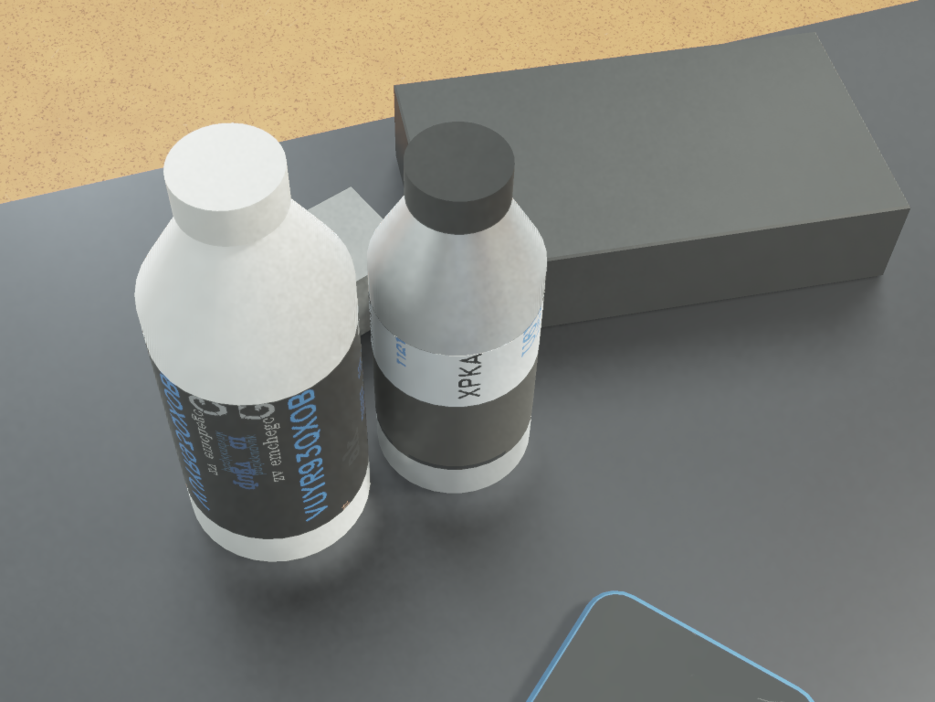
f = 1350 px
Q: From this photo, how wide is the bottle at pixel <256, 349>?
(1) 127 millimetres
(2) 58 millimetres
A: (2)
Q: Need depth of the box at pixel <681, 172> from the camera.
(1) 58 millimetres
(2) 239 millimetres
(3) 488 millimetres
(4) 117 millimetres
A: (3)
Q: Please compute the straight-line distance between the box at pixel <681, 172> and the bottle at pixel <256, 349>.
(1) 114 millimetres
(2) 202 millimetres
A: (2)
